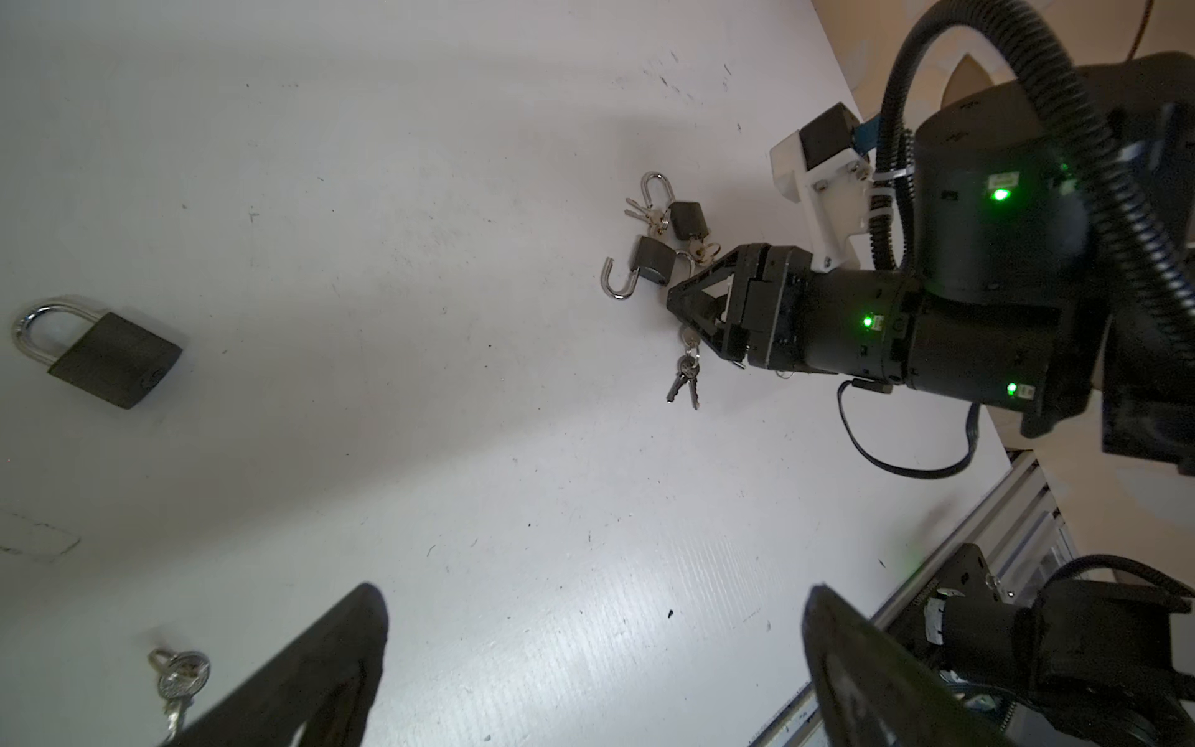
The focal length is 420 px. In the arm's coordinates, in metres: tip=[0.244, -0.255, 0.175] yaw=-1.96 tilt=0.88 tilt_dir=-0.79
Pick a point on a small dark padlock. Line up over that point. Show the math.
Small dark padlock: pixel (118, 361)
Spot straight below the gripper: (465, 559)
Gap right in the image ~ -0.159 m
Gap up in the image ~ 0.082 m
Image right, in the arm's axes = (cos(yaw), sin(yaw)) = (cos(-1.96), sin(-1.96)) = (-0.379, -0.925)
Image up, in the arm's axes = (-sin(yaw), cos(yaw)) = (0.925, -0.379)
Move = gap right * image right + gap up * image up = -0.159 * (-0.379, -0.925) + 0.082 * (0.925, -0.379) = (0.136, 0.116) m
Goal = tip + move = (0.244, -0.255) + (0.136, 0.116) = (0.380, -0.139) m
Distance to move = sqrt(0.136**2 + 0.116**2) = 0.179 m
Lined up before moving (within 0.02 m)? 0.179 >= 0.02, so no
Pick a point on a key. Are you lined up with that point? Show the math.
Key: pixel (184, 670)
Spot straight below the gripper: (465, 559)
Gap right in the image ~ -0.113 m
Gap up in the image ~ -0.038 m
Image right, in the arm's axes = (cos(yaw), sin(yaw)) = (cos(-1.96), sin(-1.96)) = (-0.379, -0.925)
Image up, in the arm's axes = (-sin(yaw), cos(yaw)) = (0.925, -0.379)
Move = gap right * image right + gap up * image up = -0.113 * (-0.379, -0.925) + (-0.038) * (0.925, -0.379) = (0.008, 0.119) m
Goal = tip + move = (0.244, -0.255) + (0.008, 0.119) = (0.252, -0.136) m
Distance to move = sqrt(0.008**2 + 0.119**2) = 0.119 m
Lined up (within 0.02 m)? 0.119 >= 0.02, so no
